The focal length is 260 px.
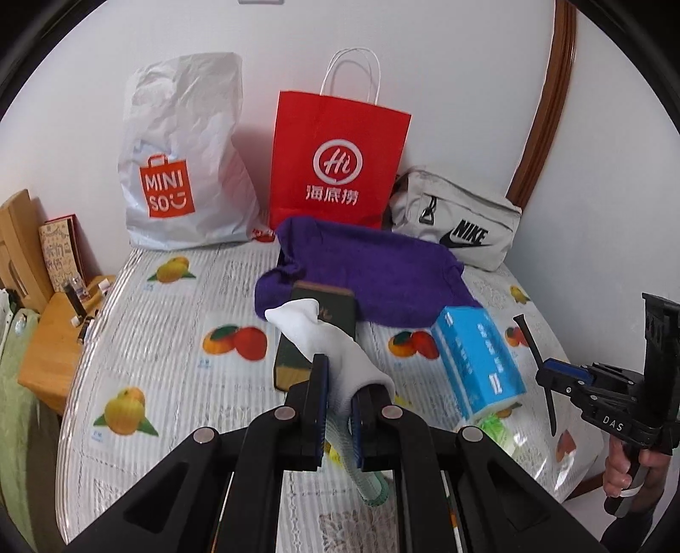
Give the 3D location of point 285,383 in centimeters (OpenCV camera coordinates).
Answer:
(-5.2, 9.2, 26.0)

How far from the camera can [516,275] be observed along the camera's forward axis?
0.705 metres

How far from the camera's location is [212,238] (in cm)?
39.3

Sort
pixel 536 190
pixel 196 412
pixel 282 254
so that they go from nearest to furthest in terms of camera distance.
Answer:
1. pixel 196 412
2. pixel 282 254
3. pixel 536 190

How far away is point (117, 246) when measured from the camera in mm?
498

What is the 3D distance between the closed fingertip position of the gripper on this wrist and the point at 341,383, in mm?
27

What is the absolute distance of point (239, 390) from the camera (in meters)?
0.264

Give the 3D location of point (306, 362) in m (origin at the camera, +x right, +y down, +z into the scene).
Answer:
(-0.028, 0.062, 0.239)

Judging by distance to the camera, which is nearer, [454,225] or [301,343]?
[301,343]

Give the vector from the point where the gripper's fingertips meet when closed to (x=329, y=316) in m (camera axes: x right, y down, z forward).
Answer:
(-0.006, -0.012, 0.154)

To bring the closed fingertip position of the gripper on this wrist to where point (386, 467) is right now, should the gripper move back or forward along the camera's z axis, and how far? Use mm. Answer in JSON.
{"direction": "back", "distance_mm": 68}

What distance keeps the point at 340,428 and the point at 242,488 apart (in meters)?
0.063

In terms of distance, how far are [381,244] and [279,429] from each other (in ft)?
1.576

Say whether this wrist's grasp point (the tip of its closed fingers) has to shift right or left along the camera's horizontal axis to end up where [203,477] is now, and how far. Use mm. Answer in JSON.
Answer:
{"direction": "left", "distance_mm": 32}

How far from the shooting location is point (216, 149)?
11.38 inches

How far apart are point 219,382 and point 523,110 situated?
94.9 centimetres

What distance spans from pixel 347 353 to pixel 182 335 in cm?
27.0

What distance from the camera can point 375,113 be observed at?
352mm

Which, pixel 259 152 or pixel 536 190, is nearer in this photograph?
pixel 259 152

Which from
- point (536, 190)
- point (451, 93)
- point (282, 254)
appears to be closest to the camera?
point (282, 254)

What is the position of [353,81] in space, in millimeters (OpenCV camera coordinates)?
(37, -436, 400)

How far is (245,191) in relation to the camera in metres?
0.400

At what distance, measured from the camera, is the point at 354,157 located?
40.4 centimetres

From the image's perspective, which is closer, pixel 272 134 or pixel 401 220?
pixel 272 134

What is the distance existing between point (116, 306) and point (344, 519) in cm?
40.5

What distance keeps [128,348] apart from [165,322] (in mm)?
65

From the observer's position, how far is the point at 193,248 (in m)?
0.409
